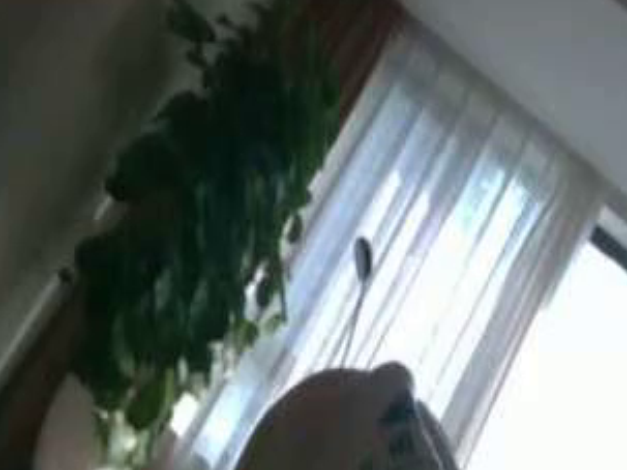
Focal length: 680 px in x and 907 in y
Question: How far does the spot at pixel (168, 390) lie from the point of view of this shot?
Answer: 225.8 centimetres

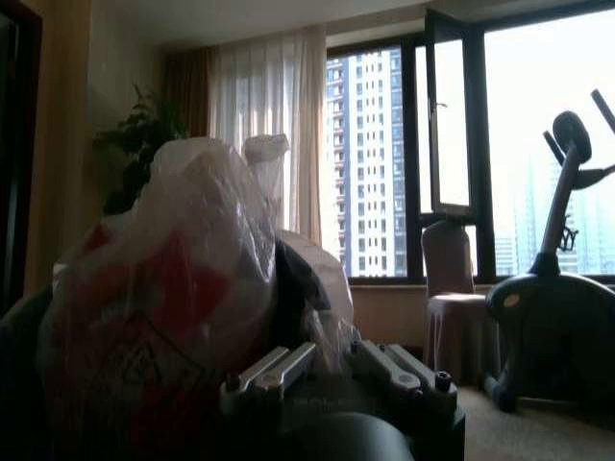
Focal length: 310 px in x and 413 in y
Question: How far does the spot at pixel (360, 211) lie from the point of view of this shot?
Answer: 298.6 centimetres

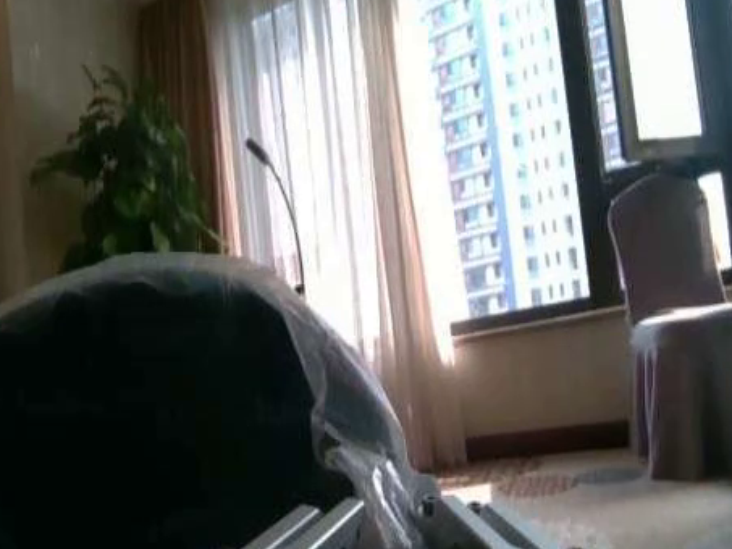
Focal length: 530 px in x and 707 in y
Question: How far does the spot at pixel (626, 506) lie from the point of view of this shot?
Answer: 158.6 centimetres

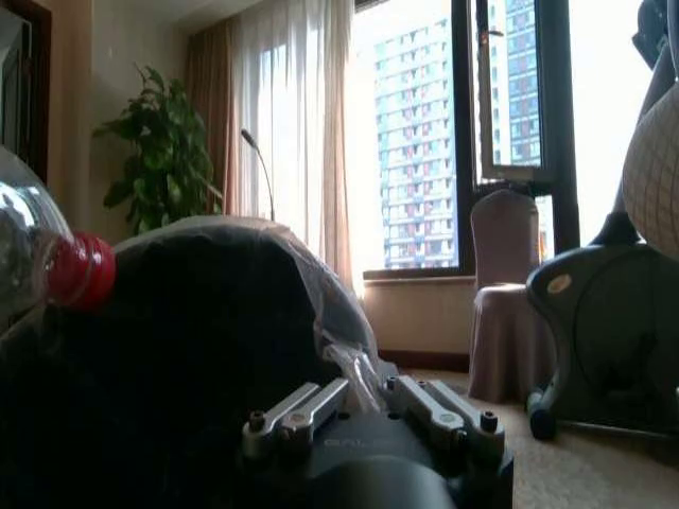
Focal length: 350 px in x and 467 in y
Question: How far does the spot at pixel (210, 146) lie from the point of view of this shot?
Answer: 315.8 centimetres

